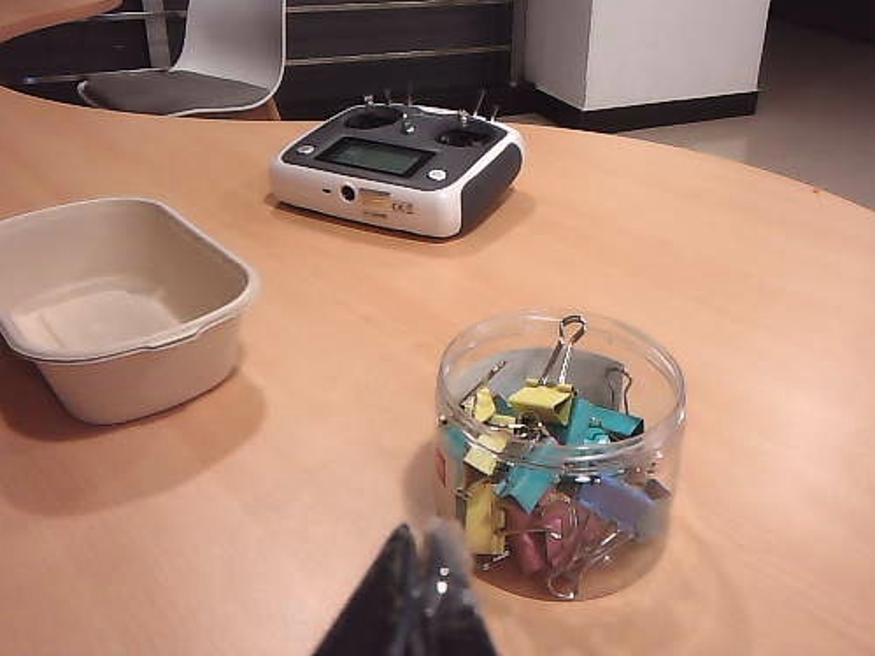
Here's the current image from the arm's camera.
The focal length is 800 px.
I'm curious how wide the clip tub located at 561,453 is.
~3.6 inches.
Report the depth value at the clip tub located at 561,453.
~10.9 inches.
